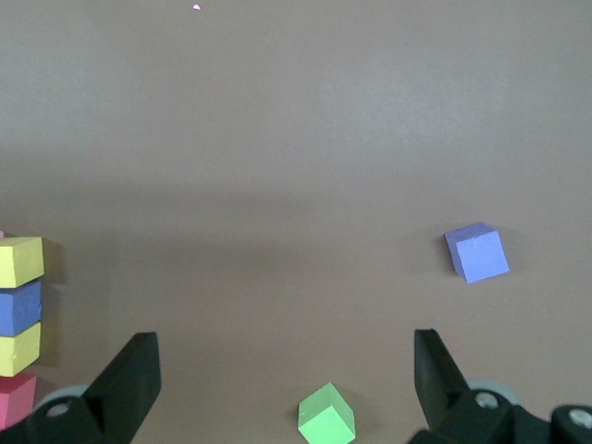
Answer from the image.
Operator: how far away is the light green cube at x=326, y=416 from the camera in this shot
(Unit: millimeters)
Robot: 609 mm
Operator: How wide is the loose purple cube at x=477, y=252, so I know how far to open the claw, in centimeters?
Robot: 7 cm
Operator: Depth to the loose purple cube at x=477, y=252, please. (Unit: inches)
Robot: 23 in
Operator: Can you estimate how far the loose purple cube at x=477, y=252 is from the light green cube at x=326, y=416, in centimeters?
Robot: 31 cm
